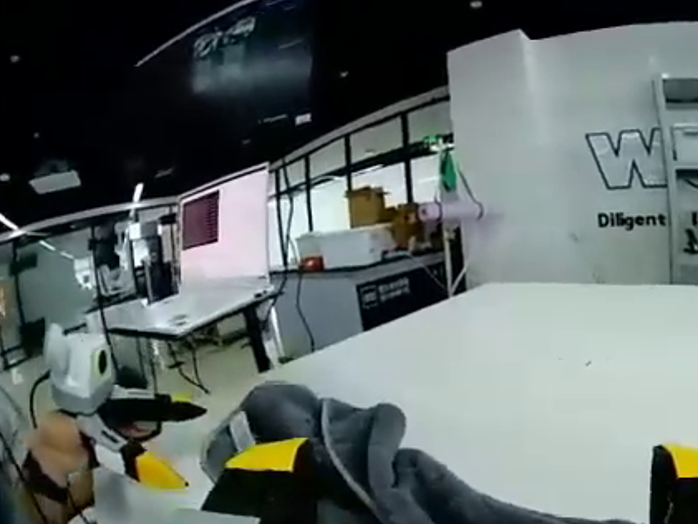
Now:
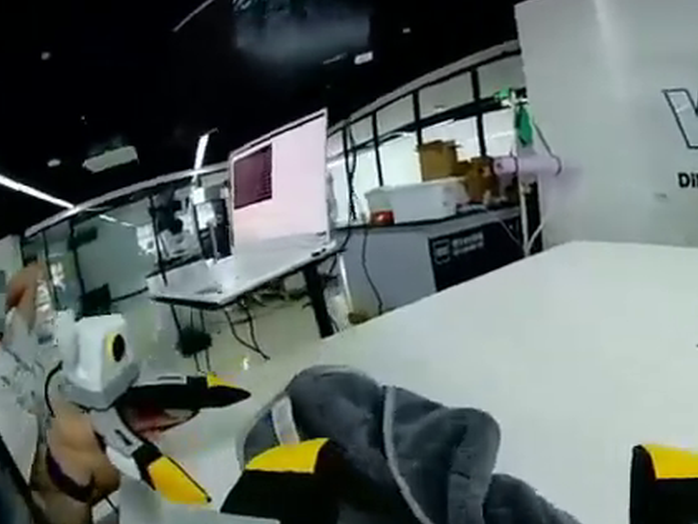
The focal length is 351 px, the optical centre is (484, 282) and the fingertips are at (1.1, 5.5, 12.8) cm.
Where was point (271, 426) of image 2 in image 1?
[229, 437]
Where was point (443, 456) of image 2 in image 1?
[362, 445]
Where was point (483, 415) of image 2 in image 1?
[392, 409]
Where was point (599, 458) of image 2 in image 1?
[516, 452]
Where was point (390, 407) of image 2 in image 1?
[326, 413]
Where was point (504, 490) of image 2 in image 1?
[408, 462]
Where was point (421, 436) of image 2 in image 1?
[349, 428]
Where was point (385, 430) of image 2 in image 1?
[323, 429]
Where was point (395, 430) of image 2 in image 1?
[330, 428]
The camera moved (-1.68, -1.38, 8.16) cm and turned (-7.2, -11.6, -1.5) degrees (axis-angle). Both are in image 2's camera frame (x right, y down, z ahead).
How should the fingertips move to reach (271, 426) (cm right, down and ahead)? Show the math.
Same point in image 1: (229, 437)
Lens distortion: too large to triangulate
Estimated depth ≈ 26.2 cm
Right of the camera ≈ -19.8 cm
Down from the camera ≈ 13.4 cm
Offset = (right, down, depth) - fingertips = (-19.8, 13.4, 26.2) - (1.1, 5.5, 12.8) = (-20.9, 7.9, 13.4) cm
Between the fingers? no
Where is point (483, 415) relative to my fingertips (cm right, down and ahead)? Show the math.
Same point in image 1: (392, 409)
Lens distortion: small
Corrected for the turn = (392, 409) rotated by (7.2, 11.6, 1.5) degrees = (465, 356)
Shift in y = 356 - 415 = -59 px
Pixels from centre = 356 - 282 = 74 px
Depth = (focal length * move down - pixels from centre * move ahead) / shift = (351 * (-1.38) - 74 * 8.16) / (-59) = (-484.38 - 603.84) / (-59) = -1088.22 / (-59) = 18.4 cm
Right of the camera ≈ 0.0 cm
Down from the camera ≈ 7.4 cm
Offset = (right, down, depth) - fingertips = (0.0, 7.4, 18.4) - (1.1, 5.5, 12.8) = (-1.1, 1.9, 5.6) cm
Between the fingers? no
